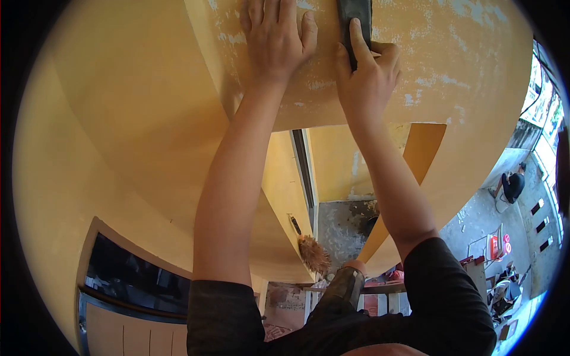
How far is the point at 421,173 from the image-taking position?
0.40m

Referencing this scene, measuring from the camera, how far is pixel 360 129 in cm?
22.8

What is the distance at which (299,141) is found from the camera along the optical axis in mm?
1517

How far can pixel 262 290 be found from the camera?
1881 mm

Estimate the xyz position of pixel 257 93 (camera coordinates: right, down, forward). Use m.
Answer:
(-0.044, -0.103, 0.217)

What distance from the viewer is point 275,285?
2075mm

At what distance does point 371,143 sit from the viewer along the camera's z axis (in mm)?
227

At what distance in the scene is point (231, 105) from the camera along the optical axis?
0.27 m

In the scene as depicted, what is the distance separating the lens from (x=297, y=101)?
0.955 feet

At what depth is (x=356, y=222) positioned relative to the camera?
2441 millimetres
